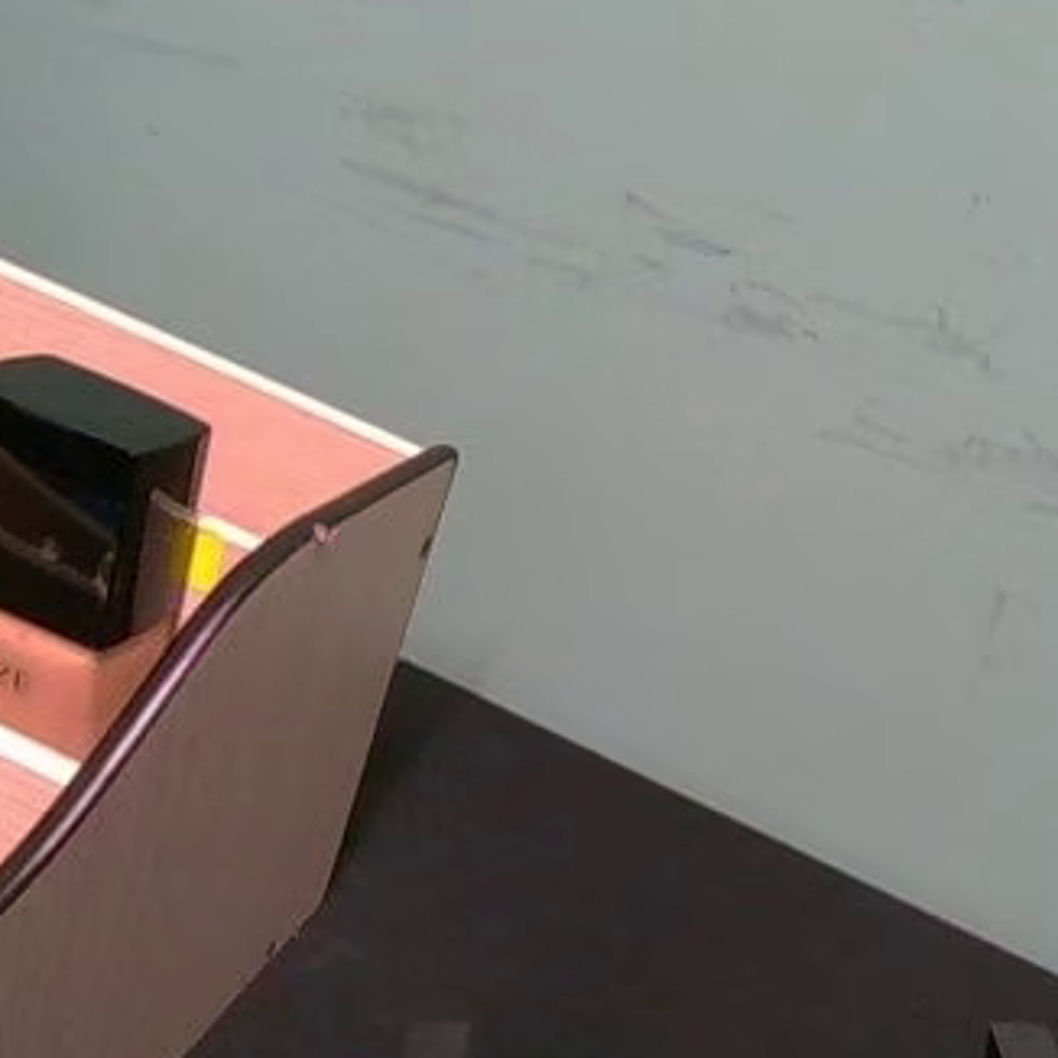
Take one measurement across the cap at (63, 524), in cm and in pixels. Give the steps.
Actual size ≈ 4.7 cm
Opposite edges: (46, 626), (89, 370)
Apparent size = √((89 − 46)² + (626 − 370)²) = 260 px
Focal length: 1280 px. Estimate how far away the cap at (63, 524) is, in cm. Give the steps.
Distance = focal length × actual size ÷ apparent size = 1280 × 4.7 ÷ 260 = 23.1 cm
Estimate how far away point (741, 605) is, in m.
0.455
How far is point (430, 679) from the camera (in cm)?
47.4
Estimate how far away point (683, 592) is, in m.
0.459
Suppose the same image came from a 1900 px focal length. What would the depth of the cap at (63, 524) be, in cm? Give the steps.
Distance = focal length × actual size ÷ apparent size = 1900 × 4.7 ÷ 260 = 34.3 cm
